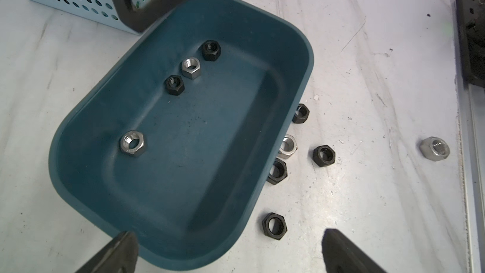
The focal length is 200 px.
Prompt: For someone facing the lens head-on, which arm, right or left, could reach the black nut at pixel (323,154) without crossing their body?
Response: left

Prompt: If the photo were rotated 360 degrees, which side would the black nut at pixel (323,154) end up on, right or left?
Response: right

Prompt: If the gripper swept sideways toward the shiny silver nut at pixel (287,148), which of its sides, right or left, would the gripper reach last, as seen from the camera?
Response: right

